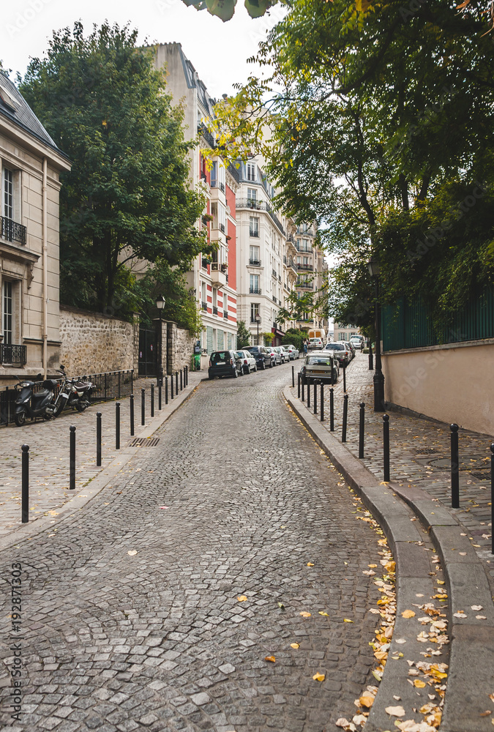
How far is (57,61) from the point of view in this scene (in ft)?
70.5

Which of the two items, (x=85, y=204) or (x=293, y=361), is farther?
(x=293, y=361)

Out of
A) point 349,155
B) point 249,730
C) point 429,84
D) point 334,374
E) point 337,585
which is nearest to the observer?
point 249,730

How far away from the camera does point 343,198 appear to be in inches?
756

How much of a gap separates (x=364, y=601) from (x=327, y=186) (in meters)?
16.4

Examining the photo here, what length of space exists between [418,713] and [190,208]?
2437 cm

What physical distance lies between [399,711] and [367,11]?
6.86 metres

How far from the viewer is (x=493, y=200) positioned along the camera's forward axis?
1020 centimetres

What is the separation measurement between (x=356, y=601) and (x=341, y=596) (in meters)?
0.12

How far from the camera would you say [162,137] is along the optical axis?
2272 cm

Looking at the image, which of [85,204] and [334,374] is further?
[334,374]

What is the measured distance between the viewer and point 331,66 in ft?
26.7

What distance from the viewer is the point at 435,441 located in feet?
32.9

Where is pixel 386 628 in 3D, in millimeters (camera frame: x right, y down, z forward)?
(896, 1690, 3523)

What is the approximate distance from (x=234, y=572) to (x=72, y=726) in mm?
1981

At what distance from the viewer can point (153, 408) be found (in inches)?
587

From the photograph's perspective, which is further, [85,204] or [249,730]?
[85,204]

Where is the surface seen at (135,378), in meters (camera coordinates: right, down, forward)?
(-5.28, 0.60, 25.81)

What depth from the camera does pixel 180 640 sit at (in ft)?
10.8

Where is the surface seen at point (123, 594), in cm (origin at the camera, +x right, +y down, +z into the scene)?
(-90, 166, 396)

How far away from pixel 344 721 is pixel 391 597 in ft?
4.90

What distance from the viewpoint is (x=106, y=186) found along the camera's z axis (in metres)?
19.9

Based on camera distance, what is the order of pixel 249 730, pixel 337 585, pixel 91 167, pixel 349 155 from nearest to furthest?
pixel 249 730, pixel 337 585, pixel 349 155, pixel 91 167
